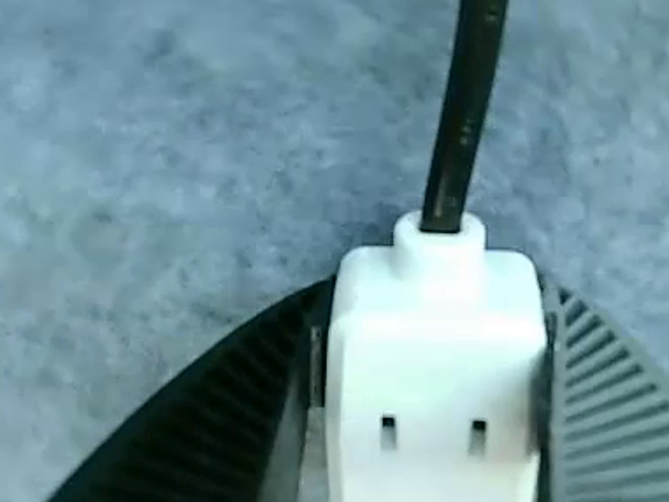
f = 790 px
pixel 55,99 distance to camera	5 inches.
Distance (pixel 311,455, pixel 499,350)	2 inches.
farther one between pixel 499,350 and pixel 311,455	Pixel 311,455.
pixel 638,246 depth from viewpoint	5 inches.
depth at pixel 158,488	3 inches.
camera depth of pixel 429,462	5 inches.
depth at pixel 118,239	5 inches.
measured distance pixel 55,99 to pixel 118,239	1 inch.
